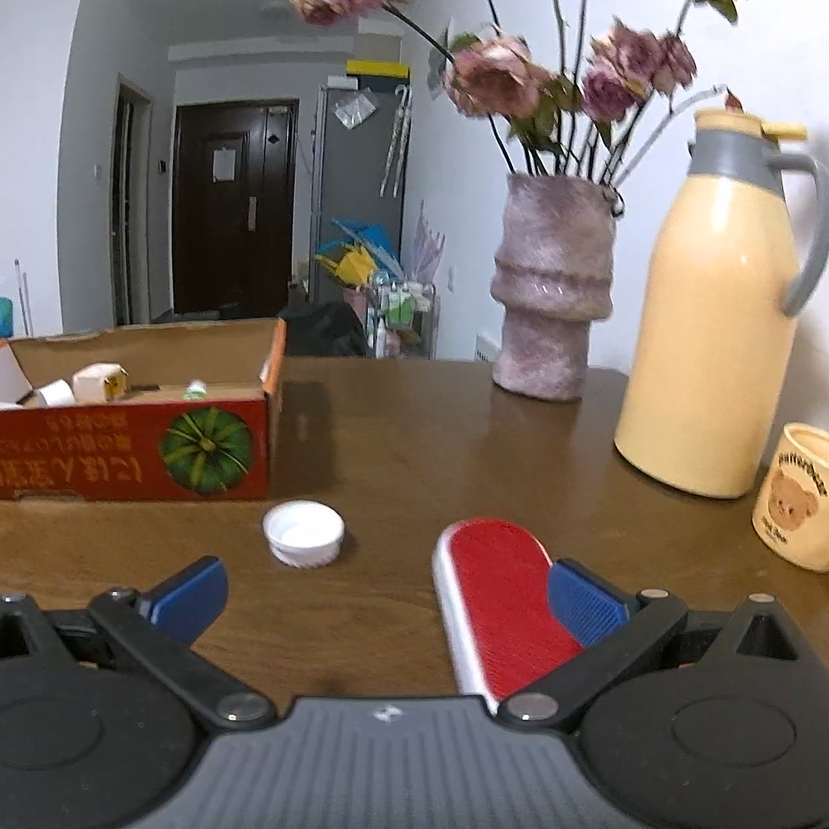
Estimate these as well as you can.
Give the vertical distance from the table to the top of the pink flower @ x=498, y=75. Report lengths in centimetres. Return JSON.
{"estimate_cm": 32}
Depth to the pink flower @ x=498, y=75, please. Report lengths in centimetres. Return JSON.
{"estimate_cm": 28}
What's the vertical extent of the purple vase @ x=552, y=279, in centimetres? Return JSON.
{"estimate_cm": 22}
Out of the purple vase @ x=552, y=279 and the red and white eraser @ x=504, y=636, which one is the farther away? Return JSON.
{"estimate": "purple vase"}
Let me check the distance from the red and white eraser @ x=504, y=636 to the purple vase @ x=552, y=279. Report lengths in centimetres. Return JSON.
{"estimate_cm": 38}
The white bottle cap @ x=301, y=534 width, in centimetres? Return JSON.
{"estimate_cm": 4}
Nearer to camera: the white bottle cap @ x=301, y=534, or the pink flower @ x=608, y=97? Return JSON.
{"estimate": "white bottle cap"}
